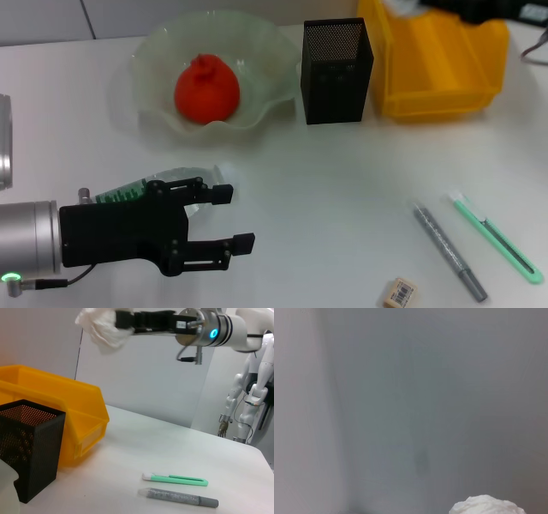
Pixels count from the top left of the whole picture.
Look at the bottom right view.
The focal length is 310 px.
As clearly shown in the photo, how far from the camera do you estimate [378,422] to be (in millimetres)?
714

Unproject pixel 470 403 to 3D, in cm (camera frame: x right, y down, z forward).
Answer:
(8.9, -1.2, 46.3)

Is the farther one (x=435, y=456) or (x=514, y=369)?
(x=435, y=456)

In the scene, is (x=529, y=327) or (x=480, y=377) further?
(x=480, y=377)

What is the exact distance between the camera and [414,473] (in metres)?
0.633

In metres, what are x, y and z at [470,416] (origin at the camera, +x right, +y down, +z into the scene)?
(0.090, 0.009, 0.469)

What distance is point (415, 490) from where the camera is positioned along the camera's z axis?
643 mm

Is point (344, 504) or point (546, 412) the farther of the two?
point (344, 504)

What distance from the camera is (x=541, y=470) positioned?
0.392m

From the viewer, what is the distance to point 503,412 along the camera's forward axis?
419mm

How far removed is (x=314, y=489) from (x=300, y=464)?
86 millimetres

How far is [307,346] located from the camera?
0.866 m

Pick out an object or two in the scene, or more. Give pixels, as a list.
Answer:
- wad [490,513]

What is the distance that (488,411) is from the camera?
17.25 inches

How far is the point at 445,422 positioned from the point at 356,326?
1.130 ft

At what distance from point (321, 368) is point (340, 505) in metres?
0.405

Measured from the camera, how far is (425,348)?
0.521m

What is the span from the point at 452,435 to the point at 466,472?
0.204ft
